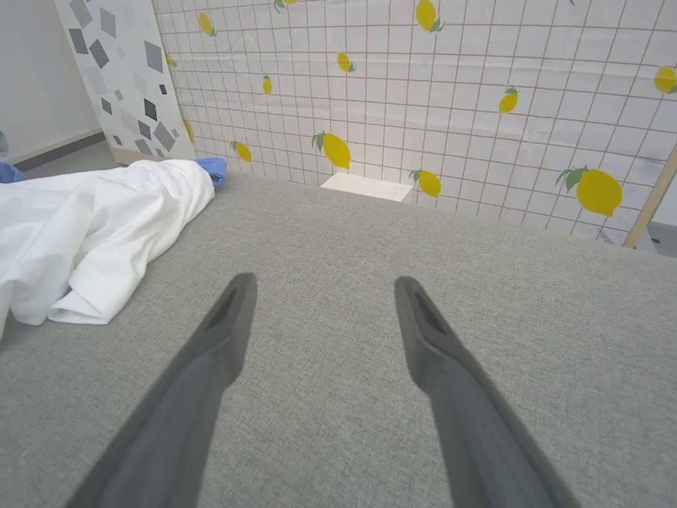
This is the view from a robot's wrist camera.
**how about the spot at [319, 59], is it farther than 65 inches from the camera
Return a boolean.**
false

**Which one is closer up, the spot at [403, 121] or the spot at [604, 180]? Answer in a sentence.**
In this photo, of the spot at [403, 121] and the spot at [604, 180], the one closer to the camera is the spot at [604, 180].

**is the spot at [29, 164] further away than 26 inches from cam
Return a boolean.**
true

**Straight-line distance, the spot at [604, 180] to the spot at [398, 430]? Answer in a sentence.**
The distance separating the spot at [604, 180] and the spot at [398, 430] is roughly 29.4 inches.

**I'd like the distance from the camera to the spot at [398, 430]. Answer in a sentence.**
The camera is separated from the spot at [398, 430] by 6.6 inches.

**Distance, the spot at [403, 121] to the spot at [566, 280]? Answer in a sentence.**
The straight-line distance between the spot at [403, 121] and the spot at [566, 280] is 25.2 inches.

